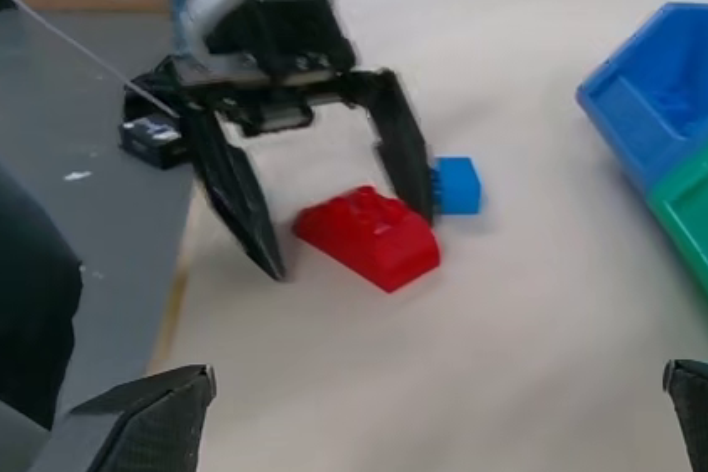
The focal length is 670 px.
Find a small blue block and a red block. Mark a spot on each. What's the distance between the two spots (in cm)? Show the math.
Small blue block: pixel (457, 173), depth ~ 31.1 cm
Red block: pixel (366, 230), depth ~ 26.2 cm
Difference in the image plane ~ 5.2 cm
Depth difference = 31.1 - 26.2 = 4.9 cm
Distance = sqrt(difference in the image plane**2 + depth difference**2) = sqrt(5.2**2 + 4.9**2) = 7.1 cm
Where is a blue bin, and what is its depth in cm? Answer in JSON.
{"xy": [692, 71], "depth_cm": 35.7}
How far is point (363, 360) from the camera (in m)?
0.236
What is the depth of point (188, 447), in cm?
8.8
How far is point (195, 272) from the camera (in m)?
0.266
